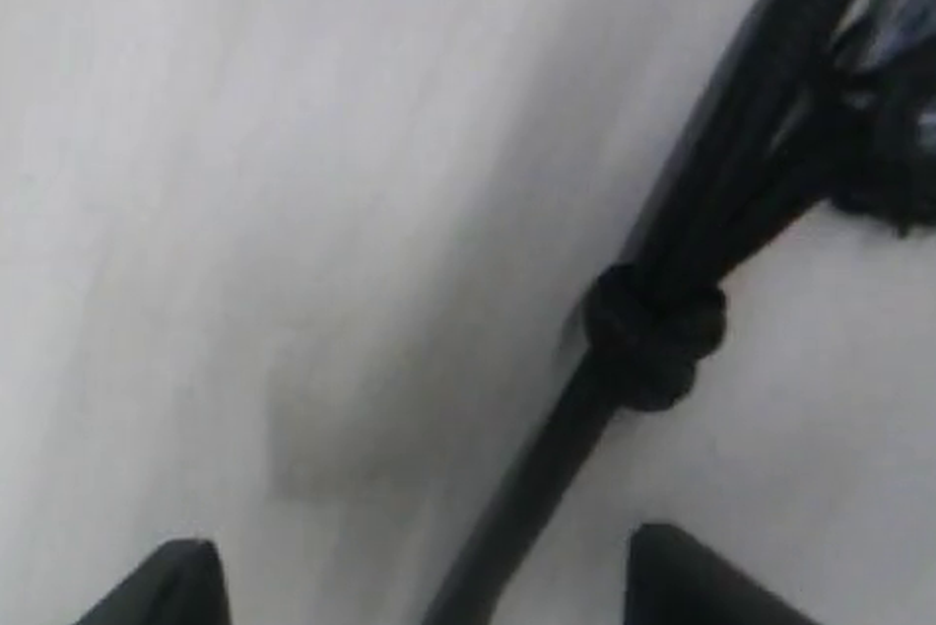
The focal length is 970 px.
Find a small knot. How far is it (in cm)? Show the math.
Location: (651, 349)
Opposite edges: (586, 325), (707, 356)
Apparent size = √((707 − 586)² + (356 − 325)²) = 125 px
True size ≈ 1.6 cm
Distance from the camera = focal length × true size / apparent size = 970 × 1.6 / 125 = 12.4 cm
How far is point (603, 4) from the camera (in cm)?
11.8
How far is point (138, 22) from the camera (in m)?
0.126
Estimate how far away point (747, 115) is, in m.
0.114
